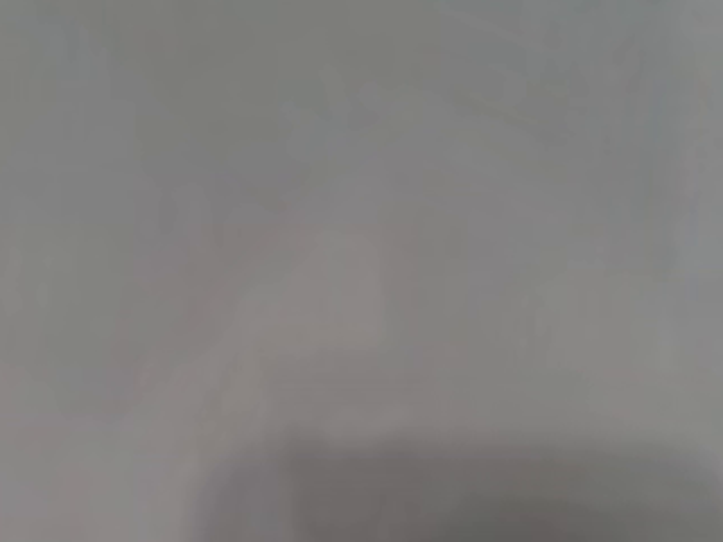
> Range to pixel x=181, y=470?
roughly 248 mm
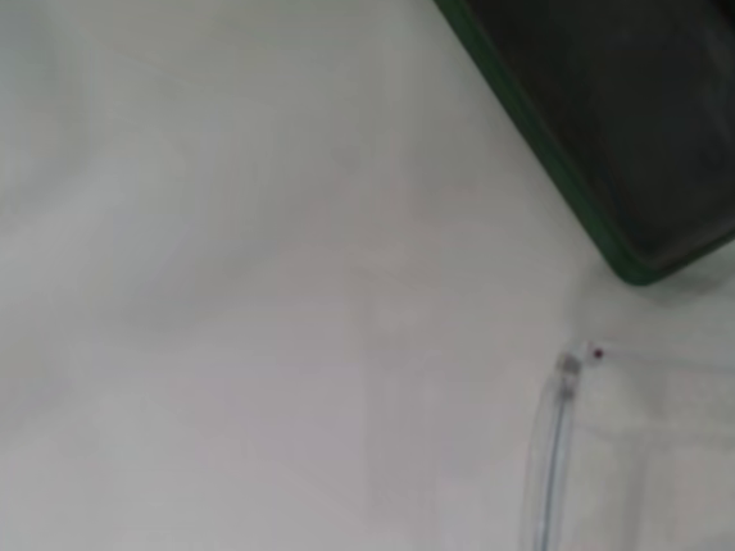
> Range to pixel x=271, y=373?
roughly 252 mm
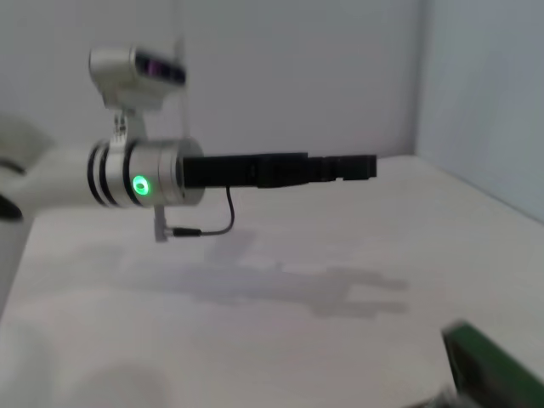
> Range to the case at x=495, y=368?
roughly 309 mm
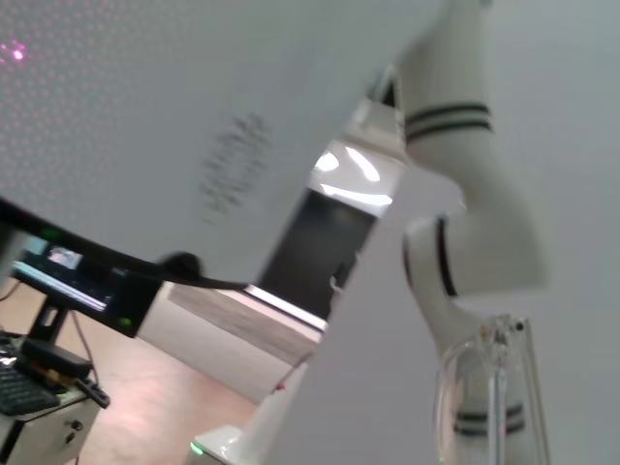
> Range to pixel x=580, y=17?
roughly 739 mm
